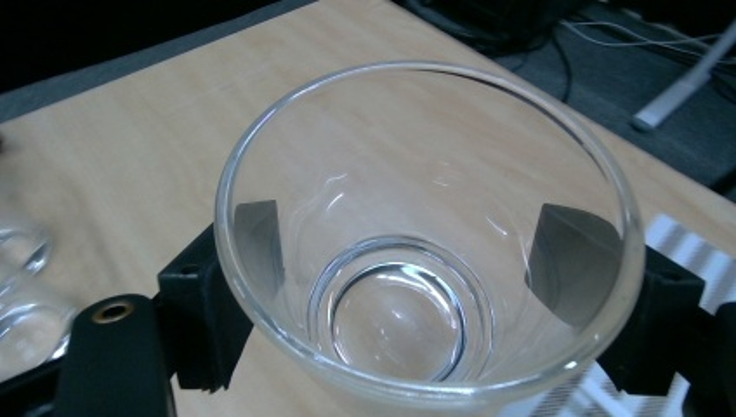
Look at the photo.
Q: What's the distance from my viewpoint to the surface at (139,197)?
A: roughly 12.7 inches
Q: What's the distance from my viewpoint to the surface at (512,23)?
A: roughly 52.6 inches
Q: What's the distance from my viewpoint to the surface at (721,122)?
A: roughly 50.1 inches
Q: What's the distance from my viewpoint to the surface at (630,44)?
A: roughly 60.5 inches
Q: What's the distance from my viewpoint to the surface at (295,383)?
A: roughly 9.6 inches
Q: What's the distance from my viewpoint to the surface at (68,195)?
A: roughly 12.8 inches
